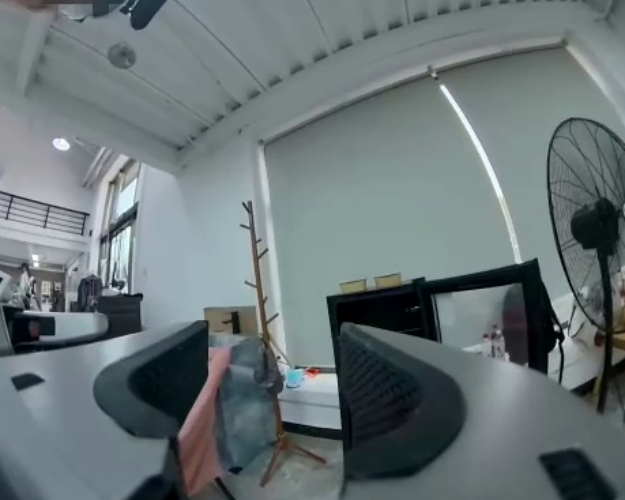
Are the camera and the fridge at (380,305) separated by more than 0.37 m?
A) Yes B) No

A

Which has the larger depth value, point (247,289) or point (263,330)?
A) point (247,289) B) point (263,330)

A

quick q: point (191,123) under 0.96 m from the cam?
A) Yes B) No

B

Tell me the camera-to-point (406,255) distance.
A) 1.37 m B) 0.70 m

A

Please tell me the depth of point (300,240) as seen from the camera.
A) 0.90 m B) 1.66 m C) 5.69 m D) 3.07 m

B

